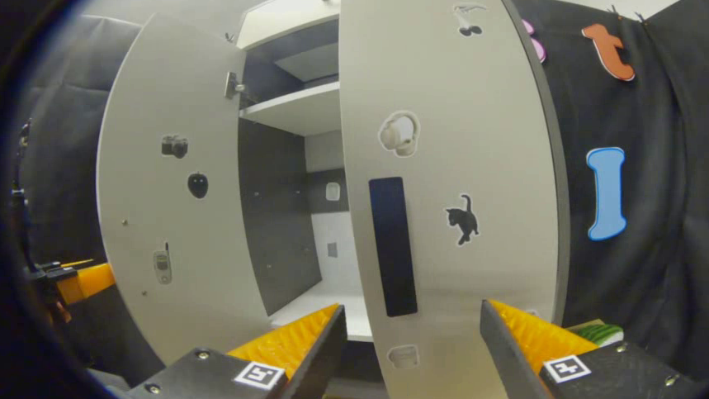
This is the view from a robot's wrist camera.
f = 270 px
- I'd like the distance from the camera to the surface at <489, 272>. I need it in millimetres.
= 308
- How far away does the dark handle at <392, 244> sit from the point where this was shot? I need it in millimetres.
= 332
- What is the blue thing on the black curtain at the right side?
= A letter I cut-out
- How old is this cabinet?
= I can't tell the cabinet's age from the photo.
- Estimate the distance that separates the surface at <366, 49> and the dark handle at <392, 244>. I need it in millimetres.
= 322
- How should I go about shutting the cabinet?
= Swing the doors closed gently, keeping fingers and the gripper clear of the edges and hinges.
